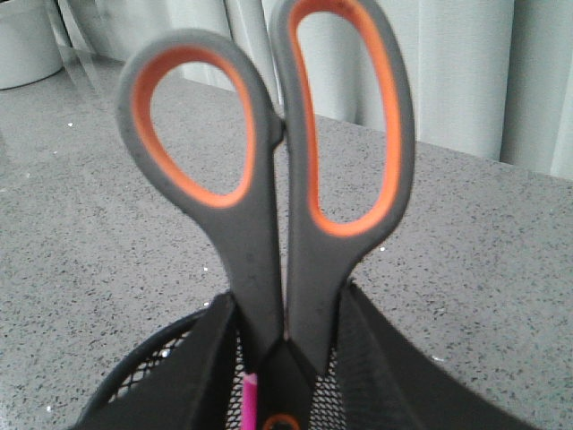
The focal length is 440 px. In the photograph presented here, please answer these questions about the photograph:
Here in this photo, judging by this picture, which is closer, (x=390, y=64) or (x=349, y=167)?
(x=390, y=64)

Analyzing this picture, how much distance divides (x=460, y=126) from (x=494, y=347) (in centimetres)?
21.5

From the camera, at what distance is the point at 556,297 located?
0.778ft

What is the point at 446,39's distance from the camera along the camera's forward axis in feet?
1.117

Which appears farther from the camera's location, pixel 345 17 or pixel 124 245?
pixel 124 245

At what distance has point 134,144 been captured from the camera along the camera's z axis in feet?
0.350

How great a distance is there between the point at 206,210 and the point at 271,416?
0.199ft

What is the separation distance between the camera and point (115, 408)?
2.68 inches

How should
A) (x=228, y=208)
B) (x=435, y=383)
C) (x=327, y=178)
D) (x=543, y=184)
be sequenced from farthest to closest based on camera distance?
1. (x=327, y=178)
2. (x=543, y=184)
3. (x=228, y=208)
4. (x=435, y=383)

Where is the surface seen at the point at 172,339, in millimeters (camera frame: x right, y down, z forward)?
(-24, 28, 90)

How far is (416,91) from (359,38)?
9.2cm

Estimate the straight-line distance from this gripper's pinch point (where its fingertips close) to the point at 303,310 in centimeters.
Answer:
0.7

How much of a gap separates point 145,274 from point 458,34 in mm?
288

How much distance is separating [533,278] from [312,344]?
0.189m

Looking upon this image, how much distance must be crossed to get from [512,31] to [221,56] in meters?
0.316

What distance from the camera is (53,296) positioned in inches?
11.61

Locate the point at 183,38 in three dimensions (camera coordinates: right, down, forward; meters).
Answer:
(-0.024, -0.038, 0.100)

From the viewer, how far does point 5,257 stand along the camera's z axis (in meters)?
0.339

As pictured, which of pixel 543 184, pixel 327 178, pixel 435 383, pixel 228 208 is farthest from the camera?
pixel 327 178

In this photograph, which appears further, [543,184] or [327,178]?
[327,178]

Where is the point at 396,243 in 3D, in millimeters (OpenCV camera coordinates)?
(70, 25, 290)

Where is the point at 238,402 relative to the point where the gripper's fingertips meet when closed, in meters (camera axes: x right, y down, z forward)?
(-0.017, 0.030, 0.022)

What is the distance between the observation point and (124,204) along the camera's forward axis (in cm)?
38.0

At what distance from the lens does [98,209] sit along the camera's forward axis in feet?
1.247

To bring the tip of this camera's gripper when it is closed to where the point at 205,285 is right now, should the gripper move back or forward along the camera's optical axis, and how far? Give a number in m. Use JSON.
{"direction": "forward", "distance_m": 0.166}

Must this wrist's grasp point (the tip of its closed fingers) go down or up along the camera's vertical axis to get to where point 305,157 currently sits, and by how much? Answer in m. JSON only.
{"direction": "up", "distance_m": 0.043}

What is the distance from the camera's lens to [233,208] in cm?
10.6
